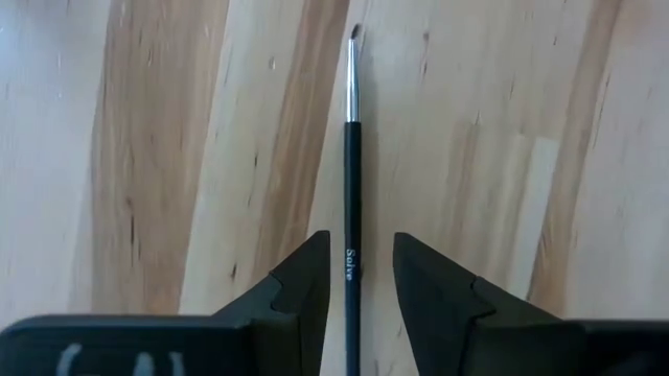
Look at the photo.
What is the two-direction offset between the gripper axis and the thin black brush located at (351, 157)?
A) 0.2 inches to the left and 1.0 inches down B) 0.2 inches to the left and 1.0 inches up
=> B
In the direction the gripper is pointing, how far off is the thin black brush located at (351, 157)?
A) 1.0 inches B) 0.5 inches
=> A
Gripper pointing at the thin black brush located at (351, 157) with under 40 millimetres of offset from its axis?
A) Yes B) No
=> A
